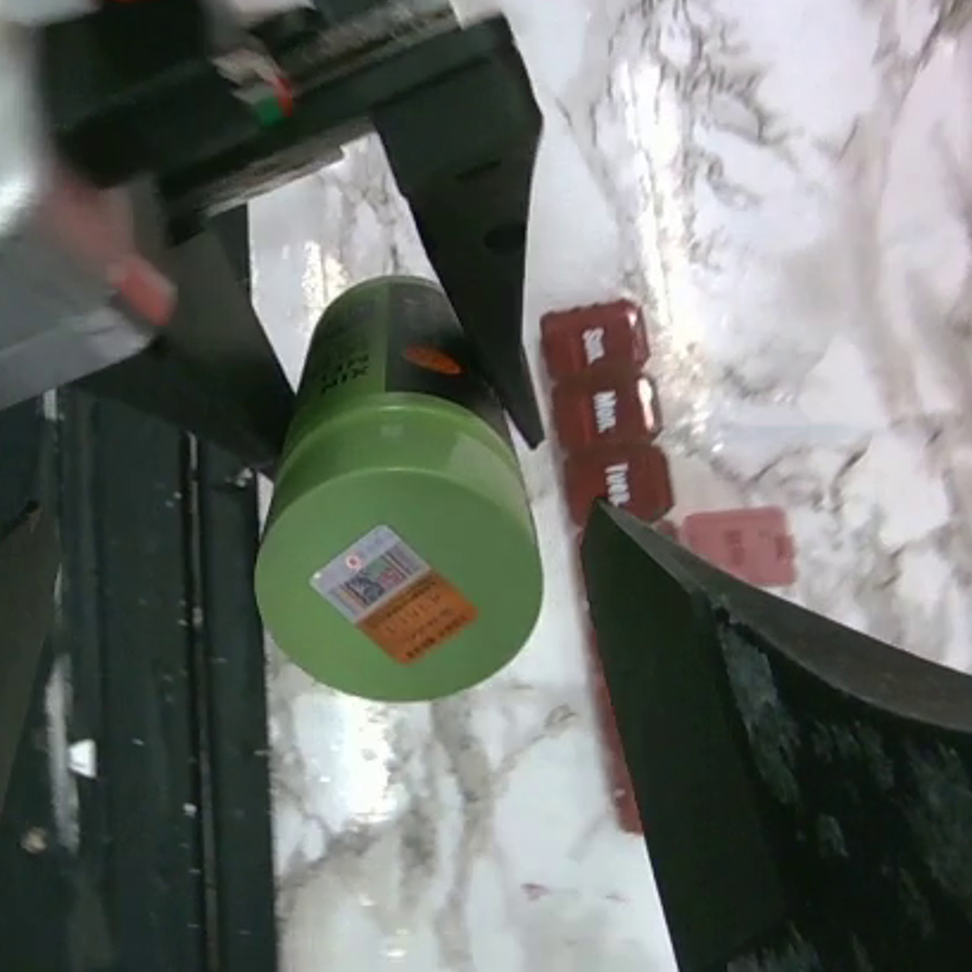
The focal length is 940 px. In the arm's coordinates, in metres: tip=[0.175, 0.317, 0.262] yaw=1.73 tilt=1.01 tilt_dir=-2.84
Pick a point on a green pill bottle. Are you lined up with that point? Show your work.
Green pill bottle: at (400, 585)
Spot straight below the gripper: (330, 529)
Offset right in the image ≈ 0.012 m
Offset up in the image ≈ -0.010 m
Image right, in the arm's axes = (cos(yaw), sin(yaw)) = (cos(1.73), sin(1.73)) = (-0.159, 0.987)
Image up, in the arm's axes = (-sin(yaw), cos(yaw)) = (-0.987, -0.159)
Move = offset right * image right + offset up * image up = 0.012 * (-0.159, 0.987) + (-0.010) * (-0.987, -0.159) = (0.008, 0.013) m
Target = tip + move = (0.175, 0.317) + (0.008, 0.013) = (0.183, 0.330) m
Distance to move = sqrt(0.008^2 + 0.013^2) = 0.015 m
Lined up (within 0.02 m)? 0.015 < 0.02, so yes
